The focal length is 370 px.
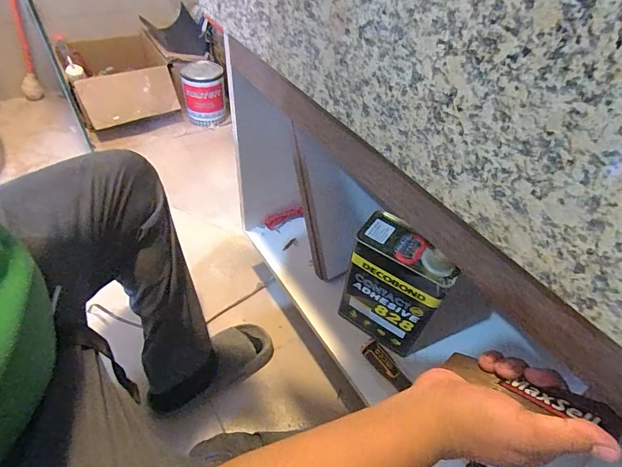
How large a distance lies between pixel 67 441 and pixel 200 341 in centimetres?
42.0

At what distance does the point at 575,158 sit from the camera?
20.5cm

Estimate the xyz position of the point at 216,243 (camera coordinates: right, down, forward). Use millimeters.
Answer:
(-275, 30, 1077)

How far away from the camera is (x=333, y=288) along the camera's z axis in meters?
0.809

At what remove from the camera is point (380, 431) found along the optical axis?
10.91 inches

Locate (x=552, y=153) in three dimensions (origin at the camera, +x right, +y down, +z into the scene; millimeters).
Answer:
(140, -46, 214)

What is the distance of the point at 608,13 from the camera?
0.170 m

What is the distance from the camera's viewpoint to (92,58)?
5.700ft

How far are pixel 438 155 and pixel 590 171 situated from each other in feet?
0.334

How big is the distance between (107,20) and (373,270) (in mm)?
1739

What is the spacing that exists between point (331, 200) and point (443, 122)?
20.14 inches

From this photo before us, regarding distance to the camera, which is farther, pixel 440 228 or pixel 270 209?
pixel 270 209

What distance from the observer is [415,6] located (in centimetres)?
25.1

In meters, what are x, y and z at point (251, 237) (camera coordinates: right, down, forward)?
(-0.144, 0.009, 0.901)

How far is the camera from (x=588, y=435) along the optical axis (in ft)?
0.829

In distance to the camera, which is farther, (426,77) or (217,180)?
(217,180)

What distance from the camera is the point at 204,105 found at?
149.0 cm

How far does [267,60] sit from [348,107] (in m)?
0.160

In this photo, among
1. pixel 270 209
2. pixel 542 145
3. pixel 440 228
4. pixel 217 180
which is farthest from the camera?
pixel 217 180

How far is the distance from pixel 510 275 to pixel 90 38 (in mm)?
2035

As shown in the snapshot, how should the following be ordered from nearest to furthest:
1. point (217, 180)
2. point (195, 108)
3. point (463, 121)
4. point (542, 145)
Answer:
point (542, 145), point (463, 121), point (217, 180), point (195, 108)

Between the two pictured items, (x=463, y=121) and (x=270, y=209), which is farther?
(x=270, y=209)

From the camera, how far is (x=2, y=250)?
1.017 feet
